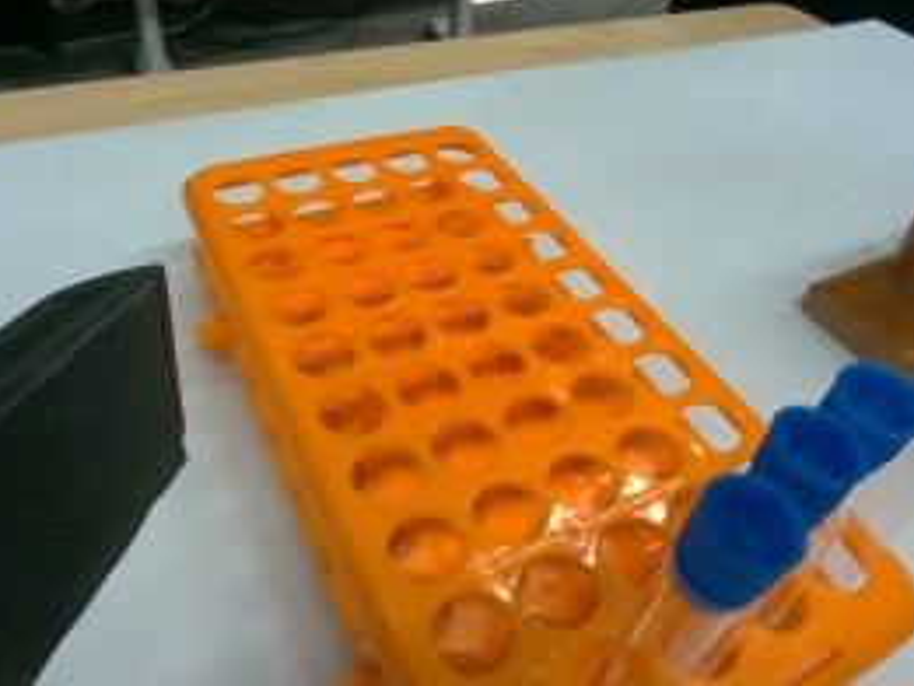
Of the orange rack seen at x=502, y=425 and the blue cap seen at x=740, y=544, the lower depth value goes to the blue cap.
The actual distance between the blue cap seen at x=740, y=544 and the orange rack seen at x=502, y=425 is close to 4.0in.
Based on the photo, the length of the blue cap seen at x=740, y=544 is estimated at 0.8in.
